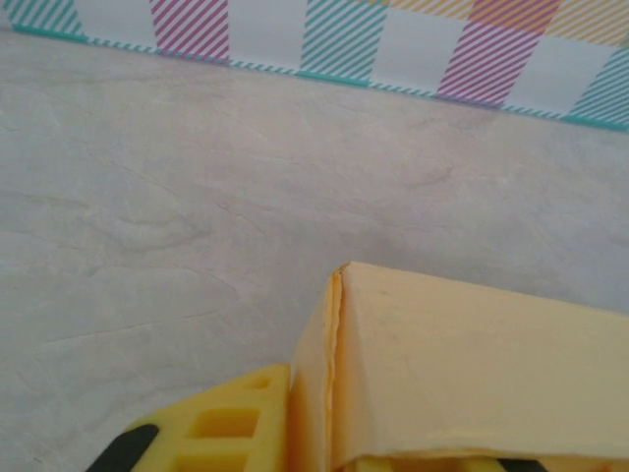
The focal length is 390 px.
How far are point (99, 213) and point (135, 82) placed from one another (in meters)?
0.18

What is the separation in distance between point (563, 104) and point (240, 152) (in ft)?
1.37

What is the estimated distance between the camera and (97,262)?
271 mm

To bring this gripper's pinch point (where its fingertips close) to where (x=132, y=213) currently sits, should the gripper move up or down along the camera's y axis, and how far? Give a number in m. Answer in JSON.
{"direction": "up", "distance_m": 0.053}

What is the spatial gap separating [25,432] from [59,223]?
0.14m

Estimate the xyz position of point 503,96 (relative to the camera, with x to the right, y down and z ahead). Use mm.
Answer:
(246, -177, 483)

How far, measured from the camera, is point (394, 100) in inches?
17.47

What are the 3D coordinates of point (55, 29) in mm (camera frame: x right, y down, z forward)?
(-303, -249, 457)

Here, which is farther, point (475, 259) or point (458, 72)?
point (458, 72)

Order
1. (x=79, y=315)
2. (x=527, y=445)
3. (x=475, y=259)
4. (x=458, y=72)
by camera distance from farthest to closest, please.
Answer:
(x=458, y=72) > (x=475, y=259) > (x=79, y=315) > (x=527, y=445)

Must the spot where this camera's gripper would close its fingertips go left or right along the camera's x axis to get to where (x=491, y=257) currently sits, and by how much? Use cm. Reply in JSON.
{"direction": "right", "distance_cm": 15.2}

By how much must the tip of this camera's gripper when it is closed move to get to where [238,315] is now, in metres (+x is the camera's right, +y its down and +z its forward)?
(-0.048, 0.017, 0.167)

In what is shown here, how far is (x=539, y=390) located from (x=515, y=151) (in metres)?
0.41

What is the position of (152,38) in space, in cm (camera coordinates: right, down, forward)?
(-18.7, -23.8, 45.8)

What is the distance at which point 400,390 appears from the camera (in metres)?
0.07

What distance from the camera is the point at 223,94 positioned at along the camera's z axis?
0.41 m

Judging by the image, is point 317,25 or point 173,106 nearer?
point 173,106

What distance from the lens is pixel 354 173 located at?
0.36 m

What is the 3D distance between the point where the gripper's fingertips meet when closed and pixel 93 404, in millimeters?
183

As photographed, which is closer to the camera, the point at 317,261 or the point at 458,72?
the point at 317,261

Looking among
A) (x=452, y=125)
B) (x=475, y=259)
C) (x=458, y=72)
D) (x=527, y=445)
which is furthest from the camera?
(x=458, y=72)

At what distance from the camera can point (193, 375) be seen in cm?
23.3

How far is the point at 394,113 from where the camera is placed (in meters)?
0.43

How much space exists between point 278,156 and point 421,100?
0.664 ft

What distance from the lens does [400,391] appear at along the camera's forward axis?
66 mm

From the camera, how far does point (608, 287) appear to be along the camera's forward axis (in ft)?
1.04

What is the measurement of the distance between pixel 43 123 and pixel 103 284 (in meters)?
0.19
